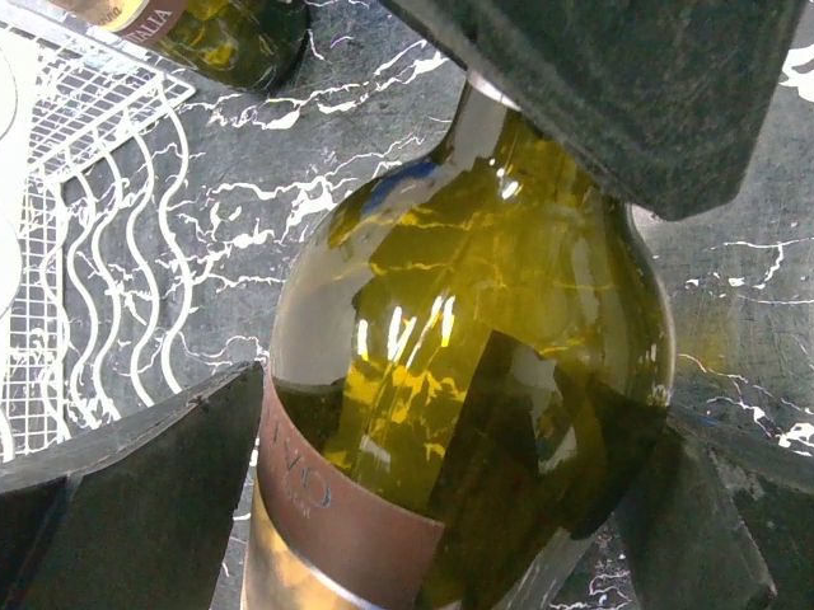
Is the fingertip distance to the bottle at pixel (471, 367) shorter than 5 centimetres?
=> No
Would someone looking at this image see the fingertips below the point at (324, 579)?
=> No
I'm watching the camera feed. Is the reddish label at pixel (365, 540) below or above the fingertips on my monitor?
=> Below
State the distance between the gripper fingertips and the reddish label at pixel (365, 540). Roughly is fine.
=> 7 centimetres
